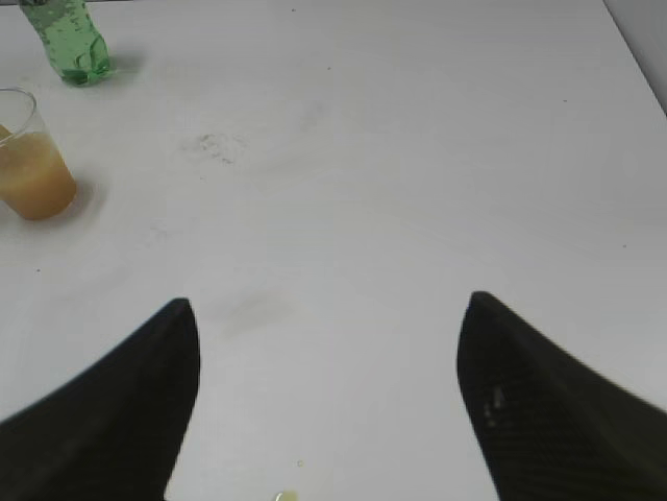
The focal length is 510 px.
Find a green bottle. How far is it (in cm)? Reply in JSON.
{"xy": [75, 46], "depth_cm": 52.6}
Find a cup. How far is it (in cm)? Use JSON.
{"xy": [38, 187], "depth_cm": 41.3}
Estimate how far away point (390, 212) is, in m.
0.426
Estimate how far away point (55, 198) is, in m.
0.432
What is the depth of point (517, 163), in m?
0.455
